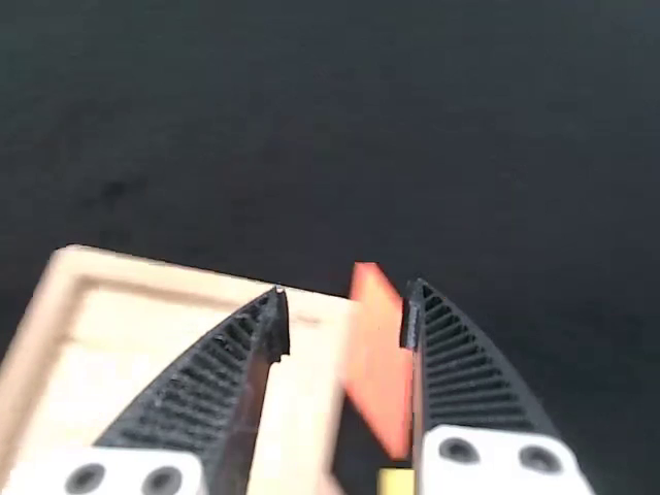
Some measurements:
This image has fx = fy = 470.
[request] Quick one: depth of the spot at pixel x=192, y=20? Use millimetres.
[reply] 251 millimetres.
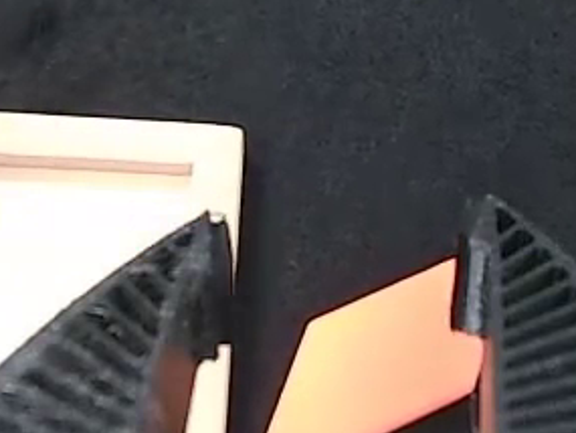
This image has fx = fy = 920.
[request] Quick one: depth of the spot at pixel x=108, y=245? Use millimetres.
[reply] 193 millimetres.
